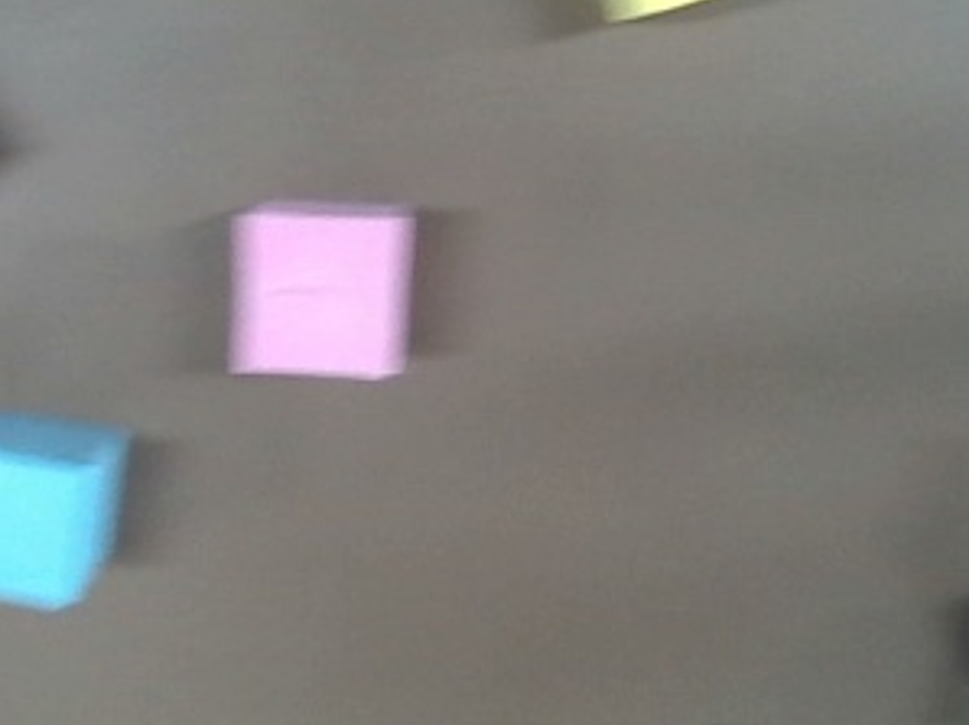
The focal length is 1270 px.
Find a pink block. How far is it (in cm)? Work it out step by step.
Position in the image: (320, 268)
Edge pixels: (236, 286), (408, 294)
Apparent size = √((408 − 236)² + (294 − 286)²) = 172 px
Real size ≈ 6.7 cm
Depth = focal length × real size / apparent size = 1270 × 6.7 / 172 = 49.5 cm
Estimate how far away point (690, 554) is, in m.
0.577
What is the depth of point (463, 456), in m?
0.567
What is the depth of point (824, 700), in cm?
59.2
